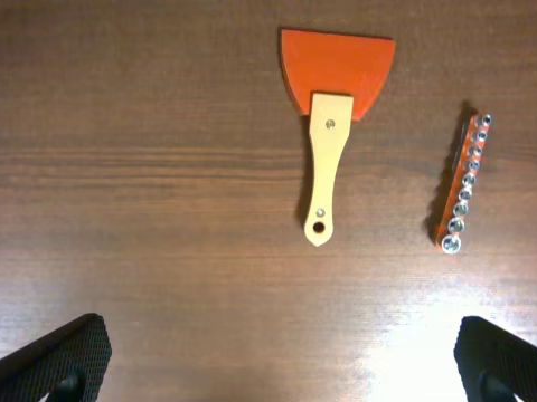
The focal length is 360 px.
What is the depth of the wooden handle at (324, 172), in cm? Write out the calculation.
Physical size ~ 12.9 cm
Opposite edges: (316, 245), (333, 95)
Apparent size = sqrt((333 - 316)**2 + (245 - 95)**2) = 151 px
Distance from the camera = focal length * physical size / apparent size = 360 * 12.9 / 151 = 30.8 cm
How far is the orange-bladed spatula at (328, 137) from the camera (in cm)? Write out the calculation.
Physical size ~ 18.2 cm
Opposite edges: (318, 245), (338, 35)
Apparent size = sqrt((338 - 318)**2 + (245 - 35)**2) = 211 px
Distance from the camera = focal length * physical size / apparent size = 360 * 18.2 / 211 = 31.1 cm
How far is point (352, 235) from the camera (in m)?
0.332
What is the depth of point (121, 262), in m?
0.343
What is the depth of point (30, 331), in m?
0.354
